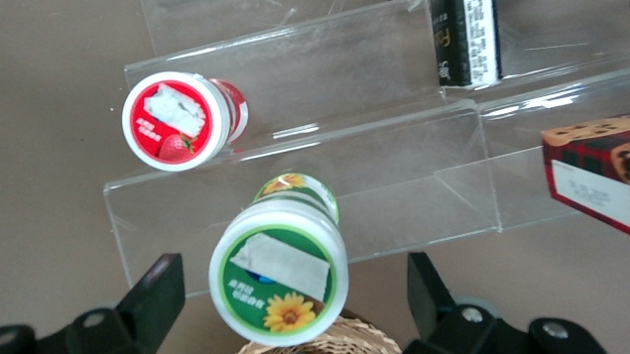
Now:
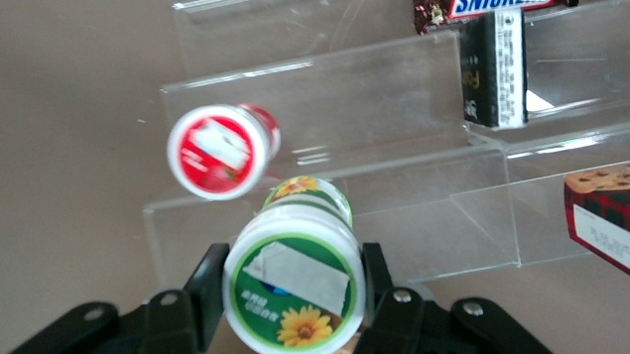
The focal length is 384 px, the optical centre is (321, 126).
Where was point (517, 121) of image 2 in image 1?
[490, 77]
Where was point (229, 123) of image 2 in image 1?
[184, 88]
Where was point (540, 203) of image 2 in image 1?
[518, 163]
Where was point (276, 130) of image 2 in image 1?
[244, 104]
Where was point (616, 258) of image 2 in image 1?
[596, 209]
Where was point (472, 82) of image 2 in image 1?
[443, 41]
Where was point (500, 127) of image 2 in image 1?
[473, 85]
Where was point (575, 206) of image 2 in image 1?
[554, 161]
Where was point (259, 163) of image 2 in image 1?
[218, 130]
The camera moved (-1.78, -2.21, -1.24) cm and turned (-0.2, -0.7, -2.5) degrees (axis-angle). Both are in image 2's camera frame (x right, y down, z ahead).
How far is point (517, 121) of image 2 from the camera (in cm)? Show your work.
Match in image 1: (490, 77)
Lens distortion: small
Corrected for the turn = (490, 77) rotated by (0.2, 0.7, 2.5) degrees = (498, 83)
Shift in y = 83 - 121 = -38 px
Pixels from centre = 83 - 126 = -43 px
Depth = (focal length · move down - pixels from centre · move ahead) / shift = (384 · (-2.21) - (-43) · (-1.24)) / (-38) = (-848.64 - 53.32) / (-38) = -901.96 / (-38) = 23.7 cm
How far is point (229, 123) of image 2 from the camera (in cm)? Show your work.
Match in image 1: (184, 88)
Lens distortion: small
Corrected for the turn = (184, 88) rotated by (0.2, 0.7, 2.5) degrees = (191, 81)
Shift in y = 81 - 123 = -42 px
Pixels from centre = 81 - 126 = -45 px
Depth = (focal length · move down - pixels from centre · move ahead) / shift = (384 · (-2.21) - (-45) · (-1.24)) / (-42) = (-848.64 - 55.8) / (-42) = -904.44 / (-42) = 21.5 cm
